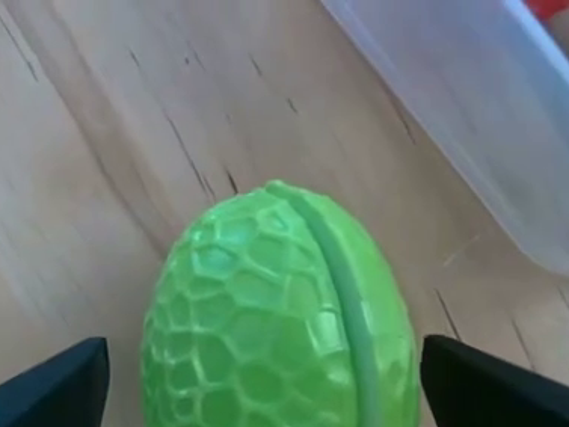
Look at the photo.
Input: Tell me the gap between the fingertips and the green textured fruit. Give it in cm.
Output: 4 cm in a straight line.
